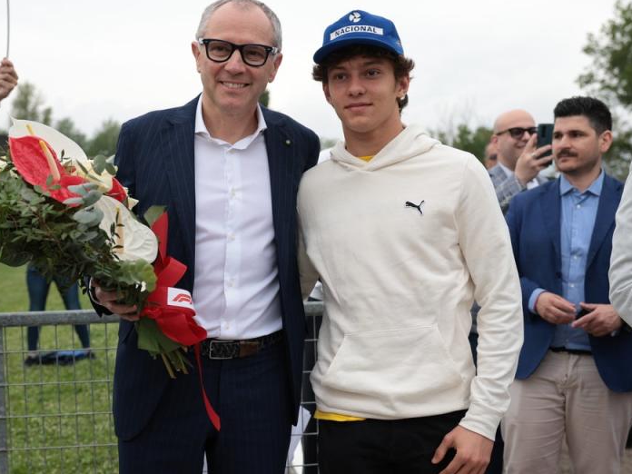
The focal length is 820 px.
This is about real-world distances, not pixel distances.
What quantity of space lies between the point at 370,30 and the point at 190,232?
0.90 metres

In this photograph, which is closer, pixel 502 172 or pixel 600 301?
pixel 600 301

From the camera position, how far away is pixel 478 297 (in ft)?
9.24

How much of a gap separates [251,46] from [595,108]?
2.50 m

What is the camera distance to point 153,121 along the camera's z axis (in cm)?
285

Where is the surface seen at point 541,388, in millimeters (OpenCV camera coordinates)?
(1138, 764, 4186)

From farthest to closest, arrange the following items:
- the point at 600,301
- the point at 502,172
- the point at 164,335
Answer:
the point at 502,172, the point at 600,301, the point at 164,335

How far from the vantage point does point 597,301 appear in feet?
13.6

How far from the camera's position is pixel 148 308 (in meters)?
2.49

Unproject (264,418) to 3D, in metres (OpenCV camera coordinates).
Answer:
(-0.18, 0.63, 2.82)

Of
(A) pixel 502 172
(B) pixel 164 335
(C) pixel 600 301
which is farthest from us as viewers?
(A) pixel 502 172

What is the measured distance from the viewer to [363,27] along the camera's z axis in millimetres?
2763

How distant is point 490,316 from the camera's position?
9.03 feet

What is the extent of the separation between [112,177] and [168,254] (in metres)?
0.35

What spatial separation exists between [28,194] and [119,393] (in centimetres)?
82

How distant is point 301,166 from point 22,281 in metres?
19.4

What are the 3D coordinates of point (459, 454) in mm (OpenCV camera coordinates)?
(460, 696, 2636)

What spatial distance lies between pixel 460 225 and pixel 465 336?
1.23 ft

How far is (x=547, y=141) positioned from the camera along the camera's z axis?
17.0 feet

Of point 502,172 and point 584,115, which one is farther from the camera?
point 502,172

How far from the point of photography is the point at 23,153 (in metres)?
2.39

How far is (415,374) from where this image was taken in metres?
2.69

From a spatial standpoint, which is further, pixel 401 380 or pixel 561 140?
pixel 561 140
